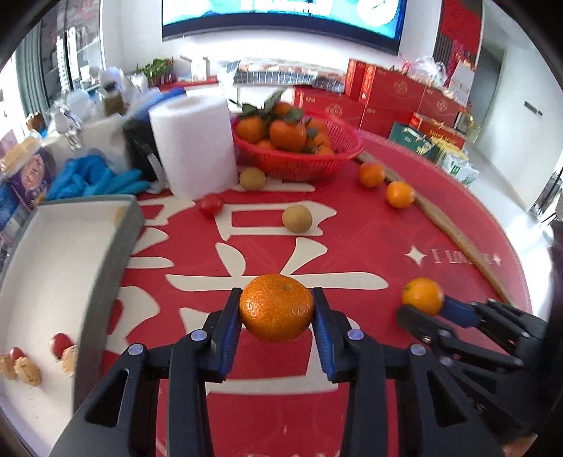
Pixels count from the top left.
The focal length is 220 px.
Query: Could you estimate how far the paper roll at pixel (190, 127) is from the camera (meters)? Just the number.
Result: 0.160
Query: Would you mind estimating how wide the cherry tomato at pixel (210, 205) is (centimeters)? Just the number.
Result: 2.5
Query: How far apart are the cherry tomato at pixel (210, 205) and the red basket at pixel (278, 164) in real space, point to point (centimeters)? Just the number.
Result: 8.2
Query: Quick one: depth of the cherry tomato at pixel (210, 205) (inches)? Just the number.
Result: 7.8
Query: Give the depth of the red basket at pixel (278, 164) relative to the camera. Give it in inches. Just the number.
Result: 8.5
